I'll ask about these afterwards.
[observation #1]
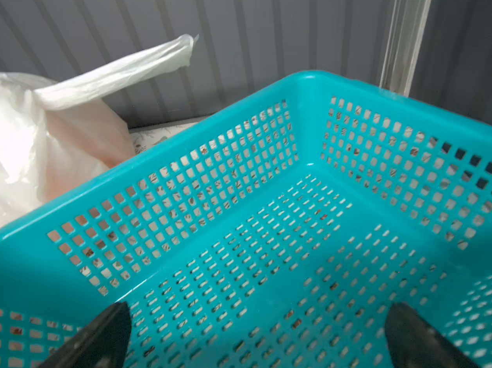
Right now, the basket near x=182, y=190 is 176 mm from the gripper tips.
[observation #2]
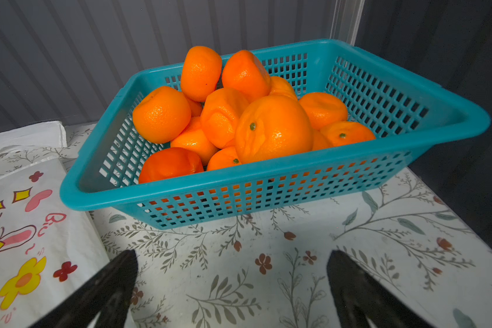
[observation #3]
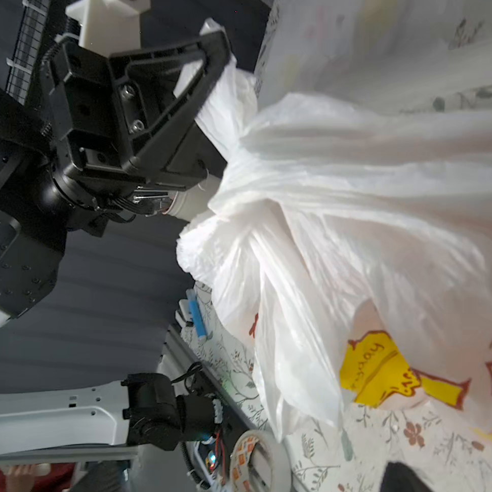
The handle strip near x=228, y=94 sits 166 mm from the gripper's fingertips.
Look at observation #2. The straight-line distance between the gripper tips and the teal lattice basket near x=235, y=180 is 55 mm.
